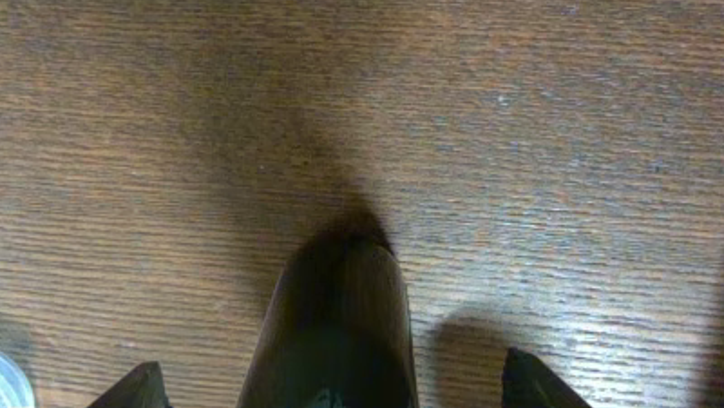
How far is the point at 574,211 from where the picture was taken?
0.515 feet

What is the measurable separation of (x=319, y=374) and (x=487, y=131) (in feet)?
0.255

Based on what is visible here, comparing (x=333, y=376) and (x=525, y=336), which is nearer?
(x=333, y=376)

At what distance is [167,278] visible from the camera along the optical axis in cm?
16.5

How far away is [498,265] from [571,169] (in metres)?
0.031

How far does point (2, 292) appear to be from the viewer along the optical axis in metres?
0.168

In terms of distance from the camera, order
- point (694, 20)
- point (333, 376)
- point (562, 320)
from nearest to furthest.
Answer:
point (333, 376) → point (694, 20) → point (562, 320)

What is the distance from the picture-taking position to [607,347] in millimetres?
169

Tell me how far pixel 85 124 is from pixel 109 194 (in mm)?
20

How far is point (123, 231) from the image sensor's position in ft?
0.527

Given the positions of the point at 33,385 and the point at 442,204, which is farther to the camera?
the point at 33,385

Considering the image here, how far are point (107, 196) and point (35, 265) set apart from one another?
0.108 ft

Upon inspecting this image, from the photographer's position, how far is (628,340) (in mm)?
168

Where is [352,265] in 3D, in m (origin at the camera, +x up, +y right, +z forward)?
(-0.015, -0.003, 0.145)

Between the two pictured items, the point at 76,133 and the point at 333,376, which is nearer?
the point at 333,376

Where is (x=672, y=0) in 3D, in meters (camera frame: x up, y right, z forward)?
(0.047, 0.072, 0.141)

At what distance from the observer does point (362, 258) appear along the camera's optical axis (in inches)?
5.94

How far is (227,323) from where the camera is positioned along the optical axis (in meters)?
0.169

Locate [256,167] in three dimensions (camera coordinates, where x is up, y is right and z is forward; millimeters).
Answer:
(10, -28, 154)

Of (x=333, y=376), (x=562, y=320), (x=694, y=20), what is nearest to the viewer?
(x=333, y=376)

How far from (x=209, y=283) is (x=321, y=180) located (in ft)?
0.147

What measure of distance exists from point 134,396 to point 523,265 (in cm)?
11.1

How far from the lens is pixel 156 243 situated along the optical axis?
16.2 centimetres
